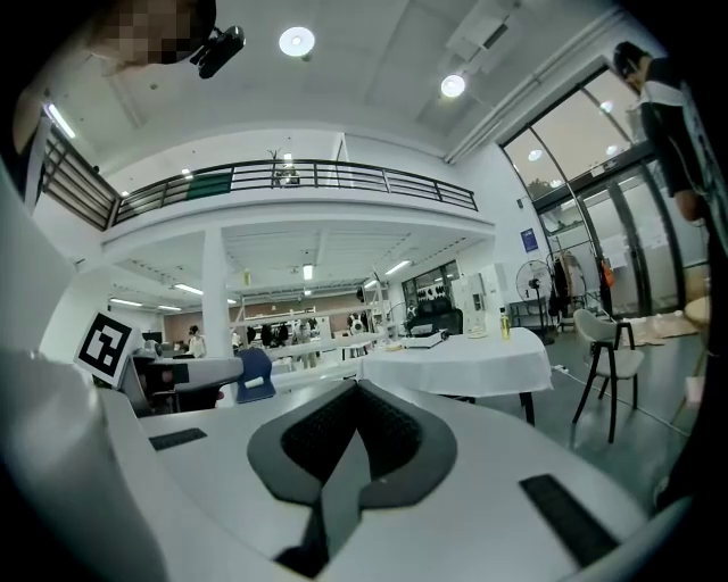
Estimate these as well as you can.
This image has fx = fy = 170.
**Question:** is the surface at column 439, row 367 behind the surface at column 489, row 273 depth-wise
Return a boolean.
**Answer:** False

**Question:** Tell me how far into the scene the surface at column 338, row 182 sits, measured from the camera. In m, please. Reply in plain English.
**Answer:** Approximately 2.53 m.

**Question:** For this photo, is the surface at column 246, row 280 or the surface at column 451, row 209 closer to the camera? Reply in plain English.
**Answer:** That's the surface at column 246, row 280.

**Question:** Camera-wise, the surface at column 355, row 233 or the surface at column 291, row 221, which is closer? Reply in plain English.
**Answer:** The surface at column 291, row 221 is nearer the lens.

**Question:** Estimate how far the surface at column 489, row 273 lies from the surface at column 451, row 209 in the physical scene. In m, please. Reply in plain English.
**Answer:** My estimate is 1.78 m.

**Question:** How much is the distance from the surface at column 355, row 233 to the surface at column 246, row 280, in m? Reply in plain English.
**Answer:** Roughly 2.07 m.

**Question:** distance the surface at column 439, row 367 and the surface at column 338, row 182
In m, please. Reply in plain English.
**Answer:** They're about 2.94 m apart.

